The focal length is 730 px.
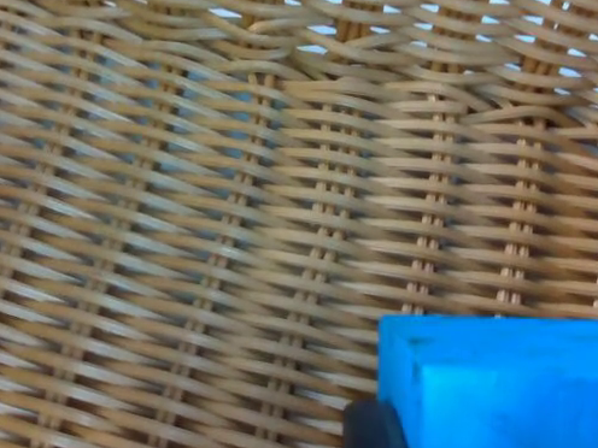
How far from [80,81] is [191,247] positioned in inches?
2.11

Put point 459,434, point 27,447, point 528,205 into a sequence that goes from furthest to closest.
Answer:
point 528,205 > point 27,447 > point 459,434

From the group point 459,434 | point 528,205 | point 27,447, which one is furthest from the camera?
point 528,205

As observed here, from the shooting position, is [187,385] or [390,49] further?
[390,49]

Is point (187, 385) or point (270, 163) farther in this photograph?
point (270, 163)

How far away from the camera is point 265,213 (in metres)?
0.179

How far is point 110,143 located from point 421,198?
0.079 m

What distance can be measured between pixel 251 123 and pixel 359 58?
0.031 m

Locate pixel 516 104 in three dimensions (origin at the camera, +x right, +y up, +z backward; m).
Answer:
(0.054, 0.030, -0.188)

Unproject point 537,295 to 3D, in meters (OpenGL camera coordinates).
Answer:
(0.054, -0.017, -0.171)

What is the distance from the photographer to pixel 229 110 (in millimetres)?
188

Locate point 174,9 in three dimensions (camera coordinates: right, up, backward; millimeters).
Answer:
(-32, 55, -190)

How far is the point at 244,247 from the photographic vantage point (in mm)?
178

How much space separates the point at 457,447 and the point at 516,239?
91 millimetres

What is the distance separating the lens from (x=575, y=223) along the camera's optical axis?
177 millimetres

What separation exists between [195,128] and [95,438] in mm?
79

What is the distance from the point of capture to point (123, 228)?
0.177m

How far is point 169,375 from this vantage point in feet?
0.537

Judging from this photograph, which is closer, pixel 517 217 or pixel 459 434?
pixel 459 434

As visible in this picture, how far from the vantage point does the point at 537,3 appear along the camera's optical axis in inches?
6.69

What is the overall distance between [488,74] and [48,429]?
133 millimetres

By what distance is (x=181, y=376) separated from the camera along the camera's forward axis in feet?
0.537

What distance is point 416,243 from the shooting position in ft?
0.575
